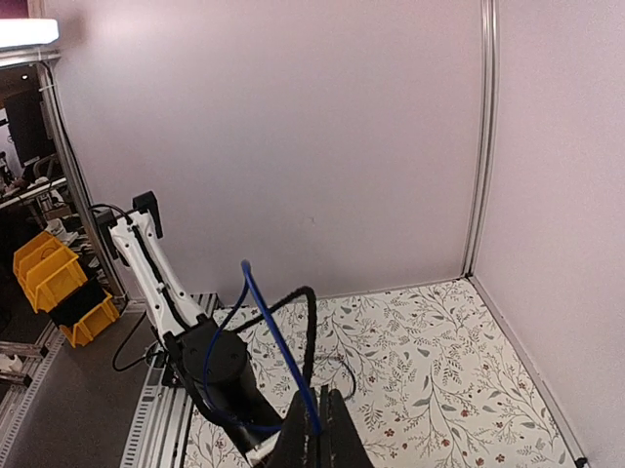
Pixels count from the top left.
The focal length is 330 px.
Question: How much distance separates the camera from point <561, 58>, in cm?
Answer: Point <561, 58> sits about 41.4 cm away.

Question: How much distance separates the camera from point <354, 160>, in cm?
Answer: Point <354, 160> sits about 74.6 cm away.

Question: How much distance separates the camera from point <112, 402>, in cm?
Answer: Point <112, 402> sits about 58.5 cm away.

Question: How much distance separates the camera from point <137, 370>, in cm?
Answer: Point <137, 370> sits about 67.1 cm away.

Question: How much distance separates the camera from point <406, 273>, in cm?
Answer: Point <406, 273> sits about 91.4 cm away.

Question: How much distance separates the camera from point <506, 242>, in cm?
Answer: Point <506, 242> sits about 70.4 cm away.

